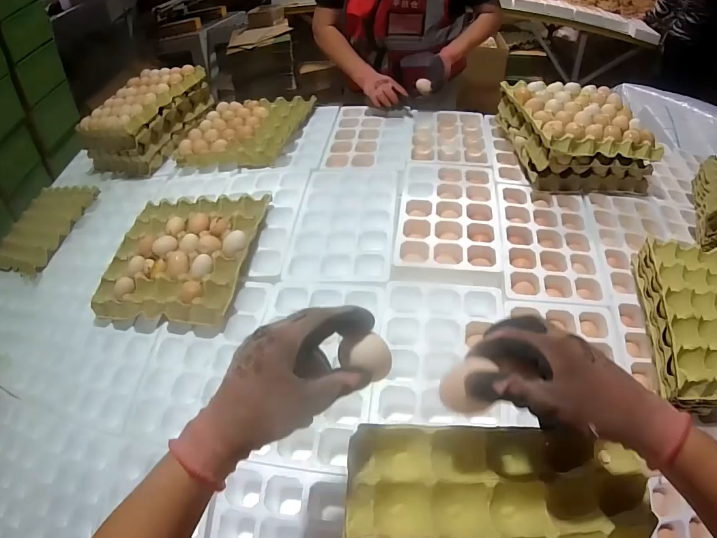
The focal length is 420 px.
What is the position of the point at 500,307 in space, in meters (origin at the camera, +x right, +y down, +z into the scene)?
(0.214, 0.057, 0.607)

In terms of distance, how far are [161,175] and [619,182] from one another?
1071mm

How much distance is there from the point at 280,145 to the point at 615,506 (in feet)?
2.898

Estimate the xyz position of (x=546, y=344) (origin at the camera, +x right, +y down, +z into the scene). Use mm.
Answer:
(130, 51, 266)

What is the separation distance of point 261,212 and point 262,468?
0.448 meters

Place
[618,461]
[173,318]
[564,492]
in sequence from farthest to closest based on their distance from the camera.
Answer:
[173,318], [618,461], [564,492]

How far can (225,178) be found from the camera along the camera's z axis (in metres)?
0.902

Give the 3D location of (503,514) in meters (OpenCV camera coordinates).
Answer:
(0.120, 0.213, 0.303)

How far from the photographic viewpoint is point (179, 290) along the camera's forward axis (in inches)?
24.90

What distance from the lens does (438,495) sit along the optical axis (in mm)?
308

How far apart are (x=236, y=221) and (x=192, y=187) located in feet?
0.830

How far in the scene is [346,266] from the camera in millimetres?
698

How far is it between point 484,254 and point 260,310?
1.244 ft

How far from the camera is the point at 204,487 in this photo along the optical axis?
0.241 metres

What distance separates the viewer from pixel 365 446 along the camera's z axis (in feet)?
1.119

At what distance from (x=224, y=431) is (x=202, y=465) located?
28mm

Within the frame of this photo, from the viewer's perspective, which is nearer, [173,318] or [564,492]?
[564,492]

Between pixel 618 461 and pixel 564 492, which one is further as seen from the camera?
pixel 618 461

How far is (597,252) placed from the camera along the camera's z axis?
2.174 feet

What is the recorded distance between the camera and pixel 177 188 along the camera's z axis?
90.9cm

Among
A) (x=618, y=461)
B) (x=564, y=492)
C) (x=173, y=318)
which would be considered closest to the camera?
(x=564, y=492)

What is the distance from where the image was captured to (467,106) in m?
2.037
